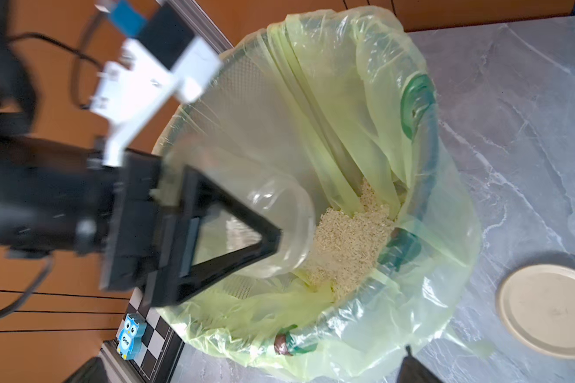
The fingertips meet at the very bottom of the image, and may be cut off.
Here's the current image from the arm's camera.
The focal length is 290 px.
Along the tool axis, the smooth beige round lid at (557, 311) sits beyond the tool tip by 14.7cm.
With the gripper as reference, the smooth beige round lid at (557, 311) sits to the right.
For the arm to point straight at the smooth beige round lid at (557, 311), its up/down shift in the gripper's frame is 12.0cm down.
